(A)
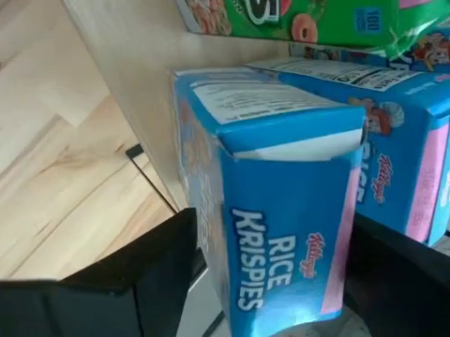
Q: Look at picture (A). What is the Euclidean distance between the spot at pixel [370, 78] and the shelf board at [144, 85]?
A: That's roughly 11.7 centimeters.
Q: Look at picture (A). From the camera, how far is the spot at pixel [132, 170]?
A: It's roughly 34.0 centimeters from the lens.
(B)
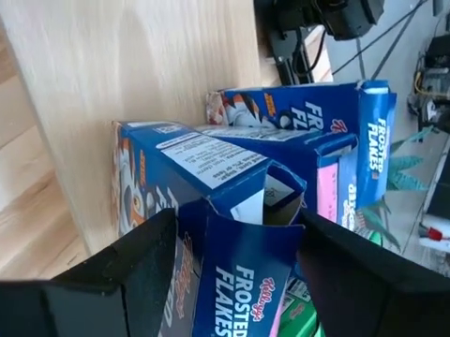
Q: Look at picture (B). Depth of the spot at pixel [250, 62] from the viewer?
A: Around 27.2 centimeters.
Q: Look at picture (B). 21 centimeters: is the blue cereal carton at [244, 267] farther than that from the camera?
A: No.
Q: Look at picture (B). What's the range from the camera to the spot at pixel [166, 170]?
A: The camera is 11.1 centimeters from the spot at pixel [166, 170].
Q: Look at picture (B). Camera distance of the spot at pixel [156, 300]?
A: That's 7.9 centimeters.
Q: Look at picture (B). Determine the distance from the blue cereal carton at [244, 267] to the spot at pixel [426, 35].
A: 557.2 centimeters
